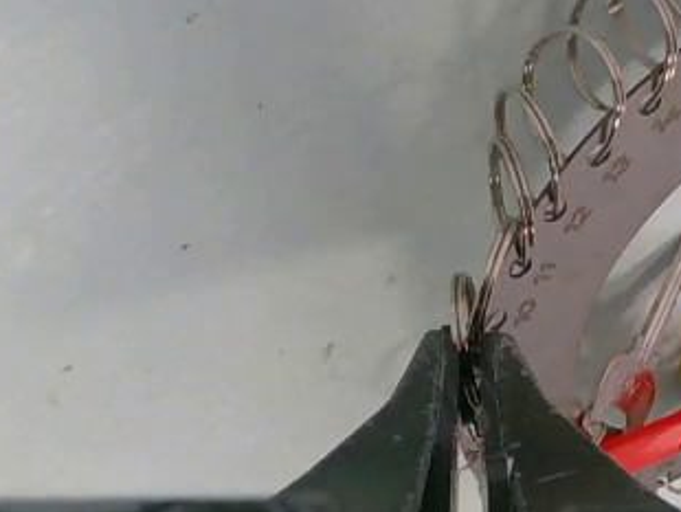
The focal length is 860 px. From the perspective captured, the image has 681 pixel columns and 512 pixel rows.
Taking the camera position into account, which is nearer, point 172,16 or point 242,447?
point 172,16

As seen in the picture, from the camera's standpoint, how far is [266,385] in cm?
18.6

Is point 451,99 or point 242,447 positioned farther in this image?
point 242,447

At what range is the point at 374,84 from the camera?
15.2 centimetres

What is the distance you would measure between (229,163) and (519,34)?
0.187 ft

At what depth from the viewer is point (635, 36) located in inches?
6.18

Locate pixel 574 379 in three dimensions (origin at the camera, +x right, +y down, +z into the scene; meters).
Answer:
(0.051, 0.027, 0.184)

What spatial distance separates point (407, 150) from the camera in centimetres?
16.1

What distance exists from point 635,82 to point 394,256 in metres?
0.059

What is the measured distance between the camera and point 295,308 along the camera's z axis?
176 mm

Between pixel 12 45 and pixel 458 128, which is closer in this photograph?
pixel 12 45

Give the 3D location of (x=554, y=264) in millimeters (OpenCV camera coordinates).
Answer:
(41, 2, 160)

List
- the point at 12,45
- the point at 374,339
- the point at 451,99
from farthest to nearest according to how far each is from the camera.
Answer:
the point at 374,339
the point at 451,99
the point at 12,45

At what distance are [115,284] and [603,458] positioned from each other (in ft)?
0.338

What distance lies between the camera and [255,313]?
17.4 cm

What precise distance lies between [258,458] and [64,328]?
55 millimetres

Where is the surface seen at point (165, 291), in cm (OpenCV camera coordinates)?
(-3.2, 0.6, 16.6)

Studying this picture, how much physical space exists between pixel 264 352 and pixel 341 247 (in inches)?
1.11

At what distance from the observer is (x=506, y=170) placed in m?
0.160

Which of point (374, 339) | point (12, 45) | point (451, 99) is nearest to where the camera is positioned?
point (12, 45)

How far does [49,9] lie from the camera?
13.4cm

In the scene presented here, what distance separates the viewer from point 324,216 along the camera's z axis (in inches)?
6.50
